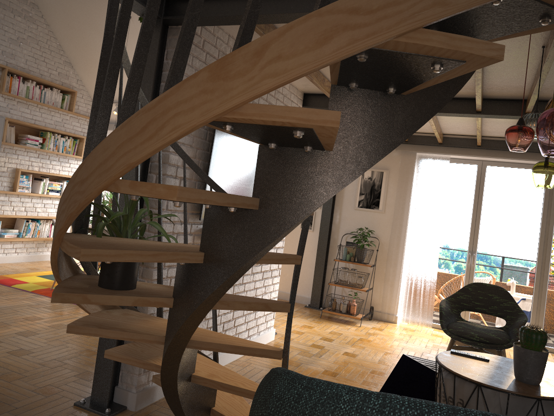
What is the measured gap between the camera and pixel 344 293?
258 inches

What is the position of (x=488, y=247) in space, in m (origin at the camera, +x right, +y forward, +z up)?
(2.70, 6.13, -0.76)

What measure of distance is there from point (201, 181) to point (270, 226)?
1722 millimetres

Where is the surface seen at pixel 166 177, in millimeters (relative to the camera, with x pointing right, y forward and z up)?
(-673, 2929, 62)

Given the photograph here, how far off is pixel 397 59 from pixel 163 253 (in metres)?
1.01

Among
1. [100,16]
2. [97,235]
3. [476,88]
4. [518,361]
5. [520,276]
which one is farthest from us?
[100,16]

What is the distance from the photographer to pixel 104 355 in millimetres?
2588

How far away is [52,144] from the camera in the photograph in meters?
7.51

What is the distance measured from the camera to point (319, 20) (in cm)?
116

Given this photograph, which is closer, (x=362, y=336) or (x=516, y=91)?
(x=516, y=91)

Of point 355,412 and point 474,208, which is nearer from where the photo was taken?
point 355,412

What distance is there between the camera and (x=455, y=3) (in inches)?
45.5

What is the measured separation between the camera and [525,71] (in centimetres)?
341

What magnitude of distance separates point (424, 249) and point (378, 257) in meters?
0.60

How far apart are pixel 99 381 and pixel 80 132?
5937 mm

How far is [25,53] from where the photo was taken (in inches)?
271

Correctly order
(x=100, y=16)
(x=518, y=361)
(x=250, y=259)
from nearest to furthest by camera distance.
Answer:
(x=250, y=259) < (x=518, y=361) < (x=100, y=16)

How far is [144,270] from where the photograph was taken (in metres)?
2.92

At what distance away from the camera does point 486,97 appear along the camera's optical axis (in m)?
4.21

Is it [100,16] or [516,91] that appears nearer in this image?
[516,91]

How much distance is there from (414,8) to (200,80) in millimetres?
552

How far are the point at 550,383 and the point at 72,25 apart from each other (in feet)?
23.6

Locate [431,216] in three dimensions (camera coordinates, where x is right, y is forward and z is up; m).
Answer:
(1.98, 6.14, -0.37)
